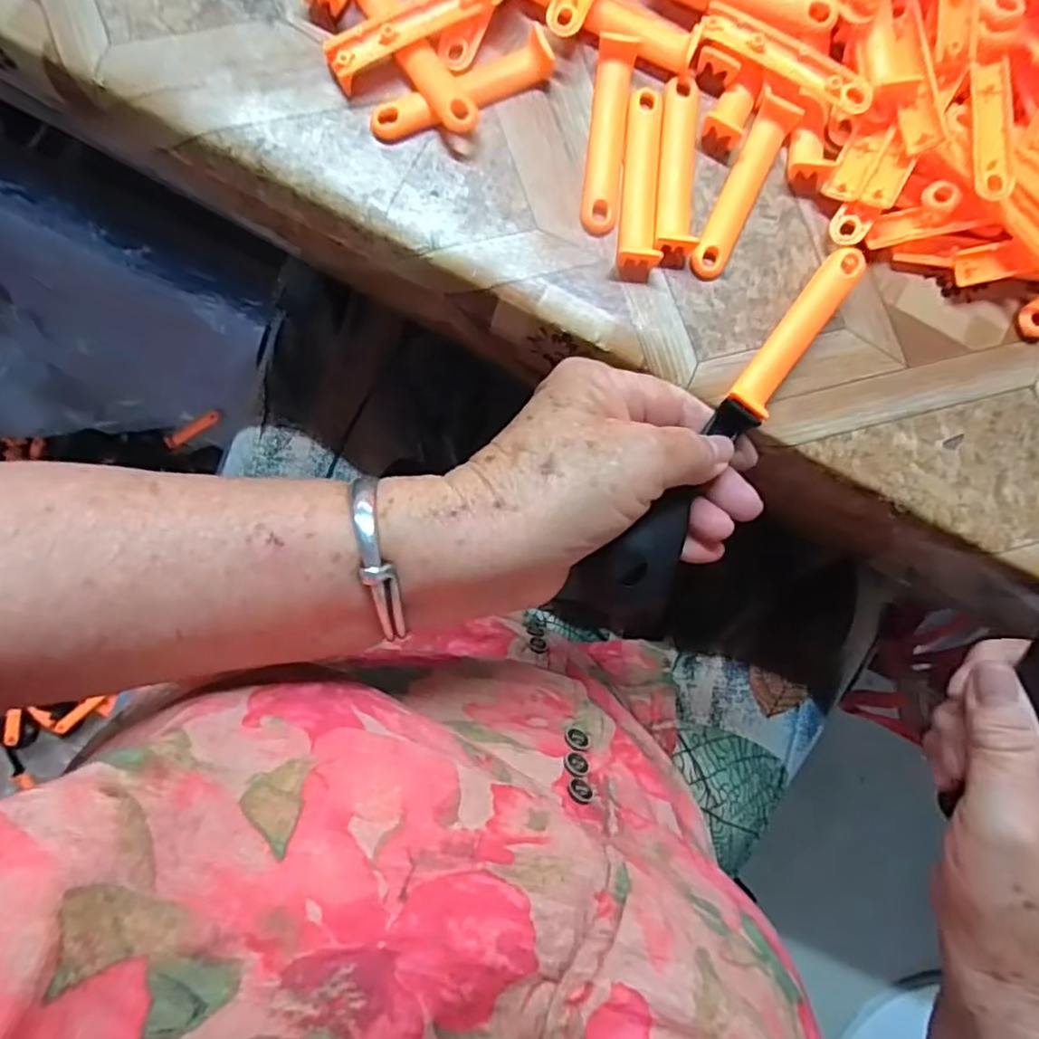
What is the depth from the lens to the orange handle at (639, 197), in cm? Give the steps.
Edge pixels: (650, 88), (638, 283)
Real size across the view: about 7.9 cm
Size in the image = sqrt((650 - 638)^2 + (283 - 88)^2) = 195 px
Focal length: about 650 px
Distance = focal length * real size / size in the image = 650 * 7.9 / 195 = 26.3 cm
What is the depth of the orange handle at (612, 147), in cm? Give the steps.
Edge pixels: (620, 34), (594, 235)
Real size across the view: about 8.2 cm
Size in the image = sqrt((620 - 594)^2 + (235 - 34)^2) = 203 px
Distance = focal length * real size / size in the image = 650 * 8.2 / 203 = 26.3 cm
